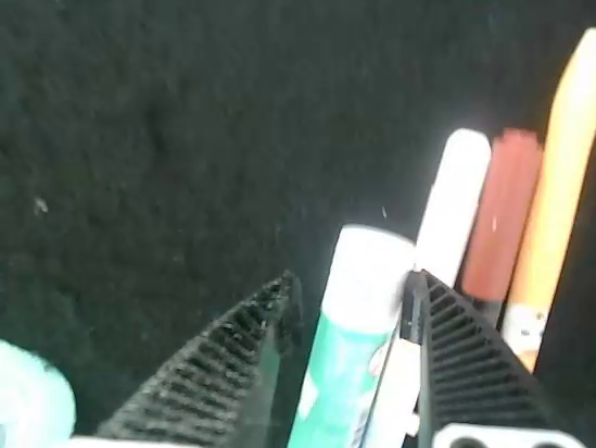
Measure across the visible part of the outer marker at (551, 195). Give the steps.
Actual size ≈ 1.2 cm
Endpoints: (534, 191), (578, 203)
Size in the image = sqrt((578 - 534)^2 + (203 - 191)^2) = 46 px
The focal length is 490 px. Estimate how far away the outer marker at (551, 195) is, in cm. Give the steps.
Distance from the camera = focal length * actual size / size in the image = 490 * 1.2 / 46 = 12.8 cm
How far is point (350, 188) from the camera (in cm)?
13.2
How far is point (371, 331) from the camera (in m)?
0.125
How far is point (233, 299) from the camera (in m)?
0.140
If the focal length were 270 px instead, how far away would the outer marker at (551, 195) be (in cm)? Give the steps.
Distance from the camera = focal length * actual size / size in the image = 270 * 1.2 / 46 = 7.0 cm
